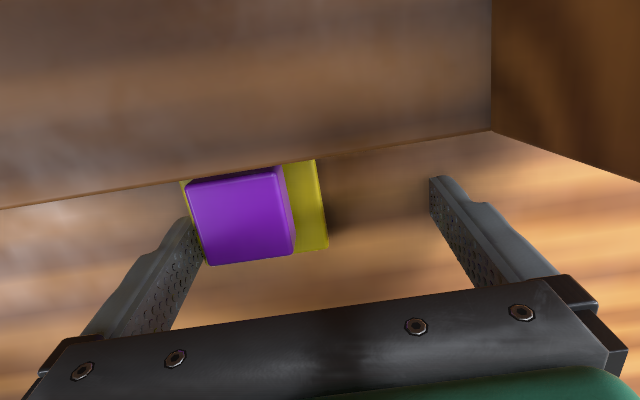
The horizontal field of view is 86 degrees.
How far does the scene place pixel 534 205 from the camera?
0.164 m

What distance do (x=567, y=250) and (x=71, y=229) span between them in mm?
249

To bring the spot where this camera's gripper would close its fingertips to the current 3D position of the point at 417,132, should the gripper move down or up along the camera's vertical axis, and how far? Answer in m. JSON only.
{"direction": "up", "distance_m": 0.029}

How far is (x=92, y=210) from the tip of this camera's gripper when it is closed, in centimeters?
10.8

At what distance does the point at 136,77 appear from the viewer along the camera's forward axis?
10.6cm

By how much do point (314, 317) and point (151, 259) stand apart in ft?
0.281

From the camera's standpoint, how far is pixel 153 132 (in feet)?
0.369

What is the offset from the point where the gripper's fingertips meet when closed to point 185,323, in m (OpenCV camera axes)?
(-0.072, 0.062, 0.025)

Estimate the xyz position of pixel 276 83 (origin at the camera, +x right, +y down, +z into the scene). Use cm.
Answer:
(-1.4, -3.7, 10.7)

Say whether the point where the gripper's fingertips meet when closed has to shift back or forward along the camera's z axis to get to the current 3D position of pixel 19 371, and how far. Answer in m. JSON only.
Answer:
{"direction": "forward", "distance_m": 0.037}

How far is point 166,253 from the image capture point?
13.6 centimetres

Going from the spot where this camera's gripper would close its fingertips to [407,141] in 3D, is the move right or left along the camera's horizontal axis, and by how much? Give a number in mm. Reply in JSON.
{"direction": "right", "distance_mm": 32}

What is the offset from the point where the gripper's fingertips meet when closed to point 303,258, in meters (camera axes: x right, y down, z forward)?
(-0.005, 0.023, 0.010)

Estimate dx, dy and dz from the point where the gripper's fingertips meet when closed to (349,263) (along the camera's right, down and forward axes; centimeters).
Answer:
(1.8, 2.6, 1.1)

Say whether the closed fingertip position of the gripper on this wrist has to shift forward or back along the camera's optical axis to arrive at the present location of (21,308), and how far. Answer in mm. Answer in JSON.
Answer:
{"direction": "forward", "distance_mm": 21}

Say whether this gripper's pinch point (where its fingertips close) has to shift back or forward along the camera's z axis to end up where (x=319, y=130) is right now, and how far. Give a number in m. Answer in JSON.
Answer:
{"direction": "back", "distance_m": 0.053}

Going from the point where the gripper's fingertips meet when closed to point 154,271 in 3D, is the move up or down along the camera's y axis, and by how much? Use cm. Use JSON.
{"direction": "down", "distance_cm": 2.0}

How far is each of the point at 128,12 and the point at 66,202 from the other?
10.8cm

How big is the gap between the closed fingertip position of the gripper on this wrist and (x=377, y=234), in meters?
0.034

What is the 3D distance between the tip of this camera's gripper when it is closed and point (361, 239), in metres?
0.028
